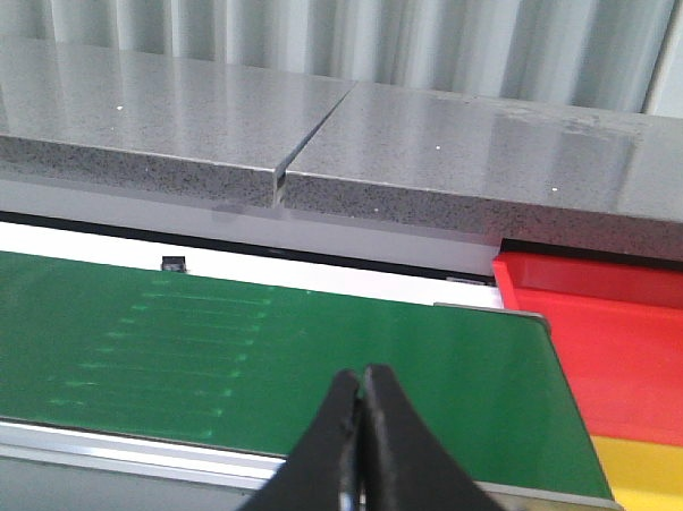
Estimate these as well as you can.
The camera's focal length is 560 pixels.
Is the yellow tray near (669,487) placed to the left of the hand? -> Nope
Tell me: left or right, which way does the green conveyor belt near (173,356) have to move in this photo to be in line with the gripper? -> right
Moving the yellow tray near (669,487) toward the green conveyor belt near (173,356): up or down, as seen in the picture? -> up
